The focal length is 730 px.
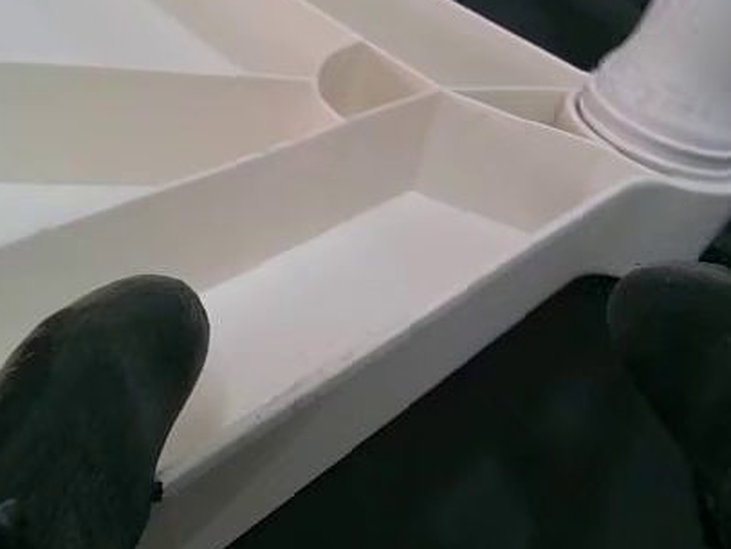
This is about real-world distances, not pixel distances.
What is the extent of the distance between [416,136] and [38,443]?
13.7 centimetres

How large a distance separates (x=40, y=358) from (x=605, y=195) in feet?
0.397

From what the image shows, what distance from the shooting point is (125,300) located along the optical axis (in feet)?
0.279

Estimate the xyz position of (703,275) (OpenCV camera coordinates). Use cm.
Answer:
(4.2, 0.0, 9.1)

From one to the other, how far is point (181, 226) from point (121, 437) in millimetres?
79

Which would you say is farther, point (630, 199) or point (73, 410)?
point (630, 199)

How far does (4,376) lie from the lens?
3.10 inches

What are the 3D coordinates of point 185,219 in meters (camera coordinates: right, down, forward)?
(-0.037, -0.011, 0.148)

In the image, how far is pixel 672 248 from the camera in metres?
0.178

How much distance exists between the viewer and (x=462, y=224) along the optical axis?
0.185 metres

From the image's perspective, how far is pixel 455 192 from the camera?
190 millimetres

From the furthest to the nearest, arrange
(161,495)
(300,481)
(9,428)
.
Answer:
1. (300,481)
2. (161,495)
3. (9,428)

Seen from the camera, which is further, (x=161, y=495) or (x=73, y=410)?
(x=161, y=495)

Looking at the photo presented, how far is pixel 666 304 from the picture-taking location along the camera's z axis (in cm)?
9.0

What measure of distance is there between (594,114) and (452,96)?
0.036 m

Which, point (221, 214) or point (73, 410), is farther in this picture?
point (221, 214)

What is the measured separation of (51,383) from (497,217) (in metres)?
0.135

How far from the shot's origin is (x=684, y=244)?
7.11 inches

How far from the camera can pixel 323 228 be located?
0.173m

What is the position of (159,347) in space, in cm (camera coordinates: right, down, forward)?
(-2.4, 0.9, 8.6)

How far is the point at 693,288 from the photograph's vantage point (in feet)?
0.289

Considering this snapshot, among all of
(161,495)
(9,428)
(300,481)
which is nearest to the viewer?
(9,428)
